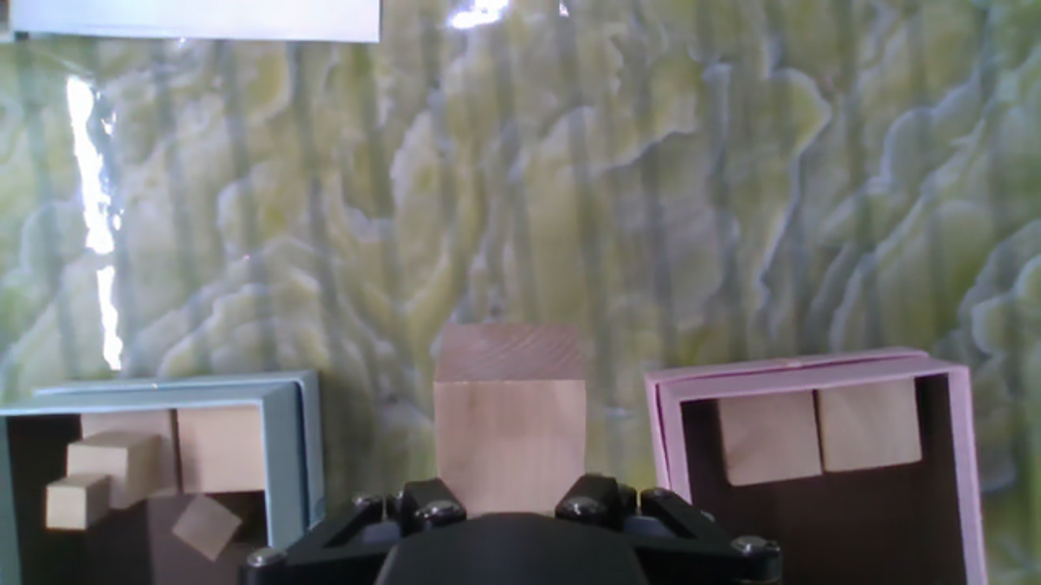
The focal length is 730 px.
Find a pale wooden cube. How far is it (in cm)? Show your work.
Location: (869, 411)
Endpoints: (821, 431), (918, 420)
Size in pixels = √((918 − 821)² + (431 − 420)²) = 98 px
Actual size ≈ 5.0 cm
Distance from the camera = focal length × actual size ÷ size in pixels = 730 × 5.0 ÷ 98 = 37.2 cm
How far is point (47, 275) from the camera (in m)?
0.441
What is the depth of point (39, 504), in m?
0.404
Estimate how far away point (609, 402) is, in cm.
44.2
